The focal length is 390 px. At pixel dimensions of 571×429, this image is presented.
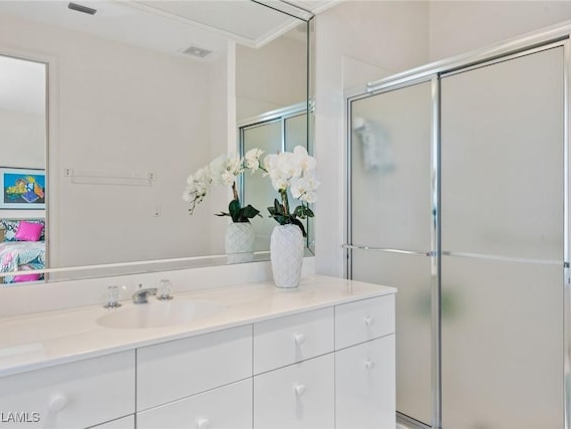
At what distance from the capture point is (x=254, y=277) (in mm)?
1849

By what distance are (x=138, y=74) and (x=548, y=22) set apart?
2234 millimetres

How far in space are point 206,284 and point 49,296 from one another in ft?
1.88

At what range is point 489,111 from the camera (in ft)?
5.52

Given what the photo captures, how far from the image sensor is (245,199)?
1.89m

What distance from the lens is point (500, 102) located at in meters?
1.65

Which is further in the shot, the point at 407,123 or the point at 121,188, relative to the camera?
the point at 407,123

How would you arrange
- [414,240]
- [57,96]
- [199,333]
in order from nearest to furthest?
[199,333] < [57,96] < [414,240]

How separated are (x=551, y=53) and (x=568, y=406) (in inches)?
52.1

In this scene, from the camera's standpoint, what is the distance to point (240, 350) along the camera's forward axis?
1.19 m

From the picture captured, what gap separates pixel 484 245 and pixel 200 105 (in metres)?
1.38

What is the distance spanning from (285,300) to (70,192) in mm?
862

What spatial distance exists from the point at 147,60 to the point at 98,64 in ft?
0.62

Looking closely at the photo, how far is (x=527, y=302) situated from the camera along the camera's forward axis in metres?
1.58

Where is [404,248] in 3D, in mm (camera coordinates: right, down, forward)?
(611, 175, 2009)

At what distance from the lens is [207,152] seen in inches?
69.1

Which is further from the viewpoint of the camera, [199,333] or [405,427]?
[405,427]

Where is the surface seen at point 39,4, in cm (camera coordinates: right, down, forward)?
(-84, -72, 137)

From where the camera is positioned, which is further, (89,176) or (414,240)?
(414,240)

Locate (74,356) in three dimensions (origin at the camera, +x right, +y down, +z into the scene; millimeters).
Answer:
(-481, 323, 909)

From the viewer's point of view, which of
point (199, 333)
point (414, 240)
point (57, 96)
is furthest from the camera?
point (414, 240)

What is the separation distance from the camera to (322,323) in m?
1.42

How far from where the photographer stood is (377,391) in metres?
1.63
